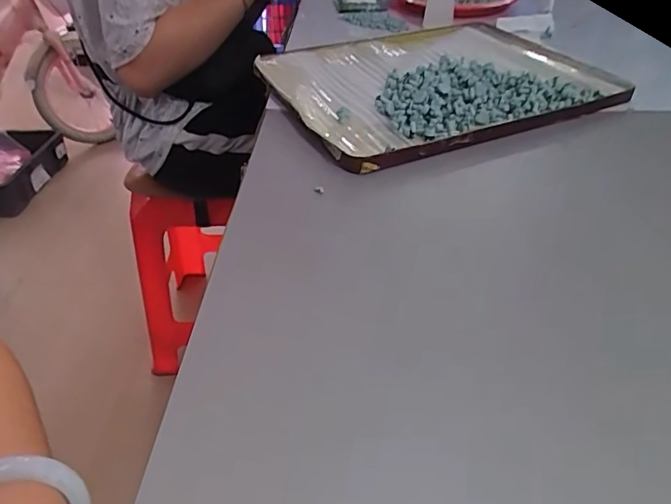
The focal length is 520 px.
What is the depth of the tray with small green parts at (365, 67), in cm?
51.2
